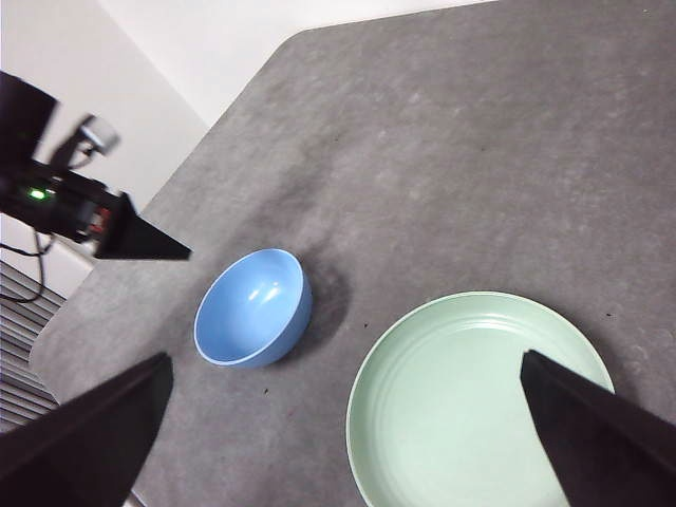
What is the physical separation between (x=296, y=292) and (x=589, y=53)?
42.2 cm

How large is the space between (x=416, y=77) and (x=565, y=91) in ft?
0.716

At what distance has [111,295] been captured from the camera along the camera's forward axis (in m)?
0.725

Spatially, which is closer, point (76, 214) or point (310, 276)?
point (76, 214)

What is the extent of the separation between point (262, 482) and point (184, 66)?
1187mm

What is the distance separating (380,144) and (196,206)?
32.1 cm

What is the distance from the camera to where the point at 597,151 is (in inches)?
17.93

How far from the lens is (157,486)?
47.7 centimetres

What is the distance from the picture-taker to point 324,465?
1.332ft

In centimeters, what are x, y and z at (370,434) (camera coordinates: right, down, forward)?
(1.9, 14.9, 39.0)

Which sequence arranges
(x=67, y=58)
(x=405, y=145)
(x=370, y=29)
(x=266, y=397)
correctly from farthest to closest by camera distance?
1. (x=67, y=58)
2. (x=370, y=29)
3. (x=405, y=145)
4. (x=266, y=397)

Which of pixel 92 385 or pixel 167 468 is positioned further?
pixel 92 385

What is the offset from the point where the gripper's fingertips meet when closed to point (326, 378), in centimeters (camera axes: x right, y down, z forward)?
(-2.0, 9.1, 33.2)

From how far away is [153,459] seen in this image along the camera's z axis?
499 mm

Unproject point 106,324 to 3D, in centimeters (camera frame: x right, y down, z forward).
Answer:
(-34.4, 10.4, 68.6)

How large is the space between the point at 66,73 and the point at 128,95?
0.163 metres

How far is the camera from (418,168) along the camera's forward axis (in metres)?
0.563

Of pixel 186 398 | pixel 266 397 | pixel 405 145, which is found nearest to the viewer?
pixel 266 397

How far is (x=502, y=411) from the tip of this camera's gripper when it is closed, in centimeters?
28.0

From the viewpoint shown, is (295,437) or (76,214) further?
(295,437)

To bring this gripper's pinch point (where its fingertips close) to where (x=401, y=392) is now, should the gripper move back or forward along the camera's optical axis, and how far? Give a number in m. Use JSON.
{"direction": "forward", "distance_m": 0.281}

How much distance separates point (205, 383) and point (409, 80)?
482mm

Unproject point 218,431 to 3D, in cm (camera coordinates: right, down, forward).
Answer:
(-12.9, 18.0, 48.1)

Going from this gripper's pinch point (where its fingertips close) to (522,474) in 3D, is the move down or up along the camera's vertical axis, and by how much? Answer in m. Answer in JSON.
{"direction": "down", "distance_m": 0.124}

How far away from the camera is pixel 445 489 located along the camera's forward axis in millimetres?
349

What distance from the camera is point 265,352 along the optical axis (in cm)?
44.9

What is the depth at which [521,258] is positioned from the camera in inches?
16.92
